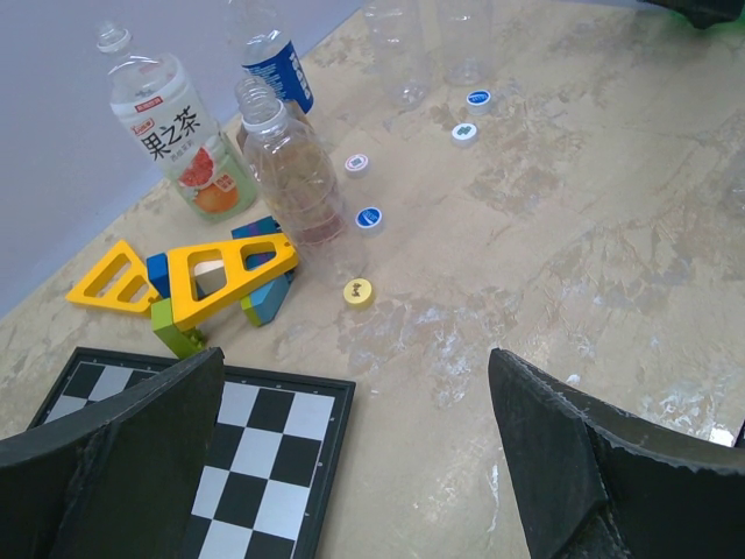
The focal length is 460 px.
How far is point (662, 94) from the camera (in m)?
0.505
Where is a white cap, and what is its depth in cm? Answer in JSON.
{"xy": [463, 134], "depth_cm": 53.2}
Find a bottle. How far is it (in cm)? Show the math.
Pixel: (156, 104)
Endpoints: (136, 139), (199, 100)
Apparent span = sqrt((199 - 136)**2 + (139 - 100)**2) = 74 px
Real span ~ 7.5 cm
Distance from the camera = focal length * real span / apparent span = 460 * 7.5 / 74 = 46.6 cm
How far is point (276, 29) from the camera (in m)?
0.466
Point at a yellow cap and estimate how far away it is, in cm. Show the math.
Pixel: (357, 291)
Endpoints: (343, 294), (374, 294)
Apparent span = 374 - 343 = 31 px
Real span ~ 3.0 cm
Distance from the camera = focal length * real span / apparent span = 460 * 3.0 / 31 = 44.5 cm
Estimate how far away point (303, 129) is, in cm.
33.8
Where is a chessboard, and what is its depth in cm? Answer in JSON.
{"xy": [272, 457], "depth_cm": 35.7}
